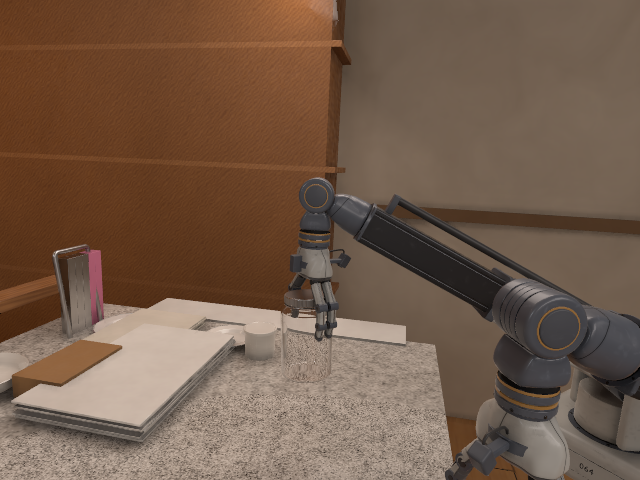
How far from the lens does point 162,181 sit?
90.42 inches

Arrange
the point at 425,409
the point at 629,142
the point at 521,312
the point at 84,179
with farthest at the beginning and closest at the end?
the point at 84,179 > the point at 629,142 > the point at 425,409 > the point at 521,312

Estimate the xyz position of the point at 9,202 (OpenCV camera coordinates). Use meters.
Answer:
(-1.900, -0.229, 2.531)

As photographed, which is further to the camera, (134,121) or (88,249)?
(134,121)

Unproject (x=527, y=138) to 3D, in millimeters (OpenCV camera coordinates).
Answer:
(1145, -560, 2283)

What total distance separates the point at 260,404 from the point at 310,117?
1.463 meters

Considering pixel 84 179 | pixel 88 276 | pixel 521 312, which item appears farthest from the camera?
pixel 84 179

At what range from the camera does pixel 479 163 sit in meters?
2.355

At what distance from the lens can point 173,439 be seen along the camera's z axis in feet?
2.913

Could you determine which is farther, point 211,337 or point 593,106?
point 593,106

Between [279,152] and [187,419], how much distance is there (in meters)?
1.464

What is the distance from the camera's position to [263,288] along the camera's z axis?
7.469 feet

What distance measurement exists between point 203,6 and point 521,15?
5.448 ft

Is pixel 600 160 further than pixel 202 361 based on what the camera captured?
Yes

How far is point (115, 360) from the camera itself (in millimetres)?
1115

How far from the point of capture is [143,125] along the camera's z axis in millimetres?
2265

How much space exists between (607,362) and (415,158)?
6.992 feet

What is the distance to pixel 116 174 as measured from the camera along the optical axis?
234.9 centimetres

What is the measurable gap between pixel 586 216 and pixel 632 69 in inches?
30.57

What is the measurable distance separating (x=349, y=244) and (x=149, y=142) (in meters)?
1.294

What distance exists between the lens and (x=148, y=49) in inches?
86.17

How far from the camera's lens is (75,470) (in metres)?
0.788

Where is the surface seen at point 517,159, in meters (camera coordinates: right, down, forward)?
(1.103, -0.450, 2.311)
